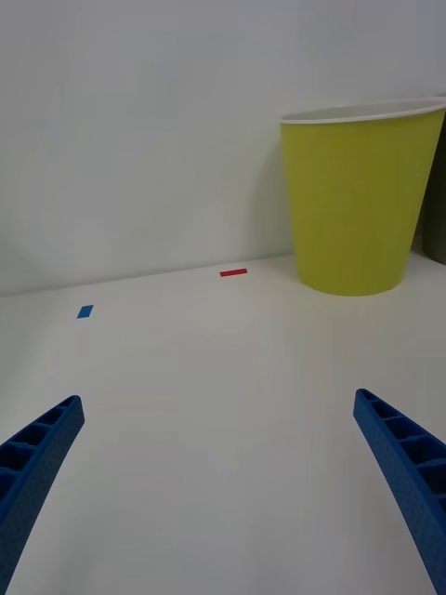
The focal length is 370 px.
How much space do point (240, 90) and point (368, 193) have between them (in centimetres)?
24.9

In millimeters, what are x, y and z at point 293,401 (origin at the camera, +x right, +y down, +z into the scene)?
(70, 100, 359)

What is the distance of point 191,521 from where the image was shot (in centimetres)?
26.5

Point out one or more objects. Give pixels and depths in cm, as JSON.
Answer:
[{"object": "green bin", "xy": [358, 201], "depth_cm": 43.7}]

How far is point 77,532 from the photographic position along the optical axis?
0.879 ft

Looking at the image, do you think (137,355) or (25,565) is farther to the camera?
(137,355)

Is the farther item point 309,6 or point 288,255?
point 288,255

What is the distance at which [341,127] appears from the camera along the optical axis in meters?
0.39

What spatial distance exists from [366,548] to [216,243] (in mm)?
494

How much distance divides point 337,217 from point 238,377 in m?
0.24

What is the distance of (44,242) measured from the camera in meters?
0.62

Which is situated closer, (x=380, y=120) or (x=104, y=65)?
(x=380, y=120)

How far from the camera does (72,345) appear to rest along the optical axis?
0.50 meters

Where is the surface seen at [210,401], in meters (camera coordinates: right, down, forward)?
(-0.012, 0.104, 0.374)

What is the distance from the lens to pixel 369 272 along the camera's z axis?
0.49 m

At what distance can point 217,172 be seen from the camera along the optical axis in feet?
1.90

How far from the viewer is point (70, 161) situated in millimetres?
555

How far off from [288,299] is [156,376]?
22.1 centimetres
